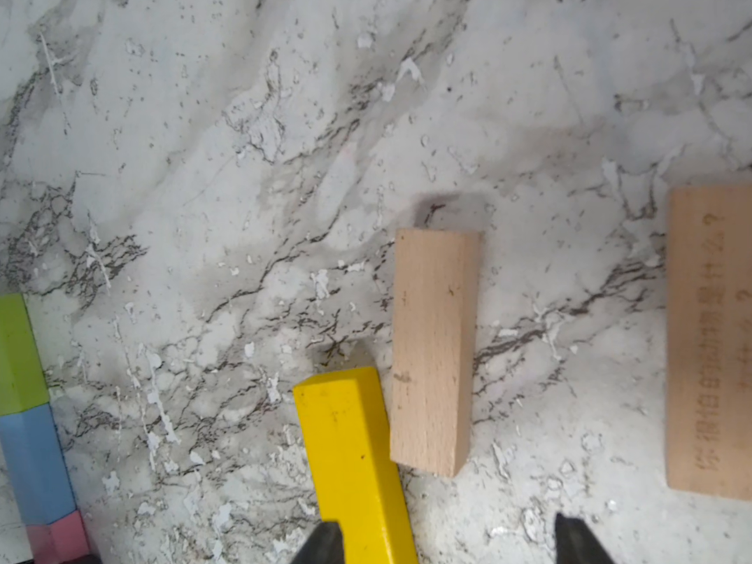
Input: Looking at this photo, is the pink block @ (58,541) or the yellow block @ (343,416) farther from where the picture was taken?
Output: Looks like the pink block.
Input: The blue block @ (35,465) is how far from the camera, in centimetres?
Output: Maybe 25.6 centimetres.
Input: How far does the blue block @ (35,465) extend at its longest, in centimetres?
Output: 5.9 centimetres or so.
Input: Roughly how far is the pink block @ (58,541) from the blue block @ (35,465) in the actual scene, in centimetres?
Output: Around 4.1 centimetres.
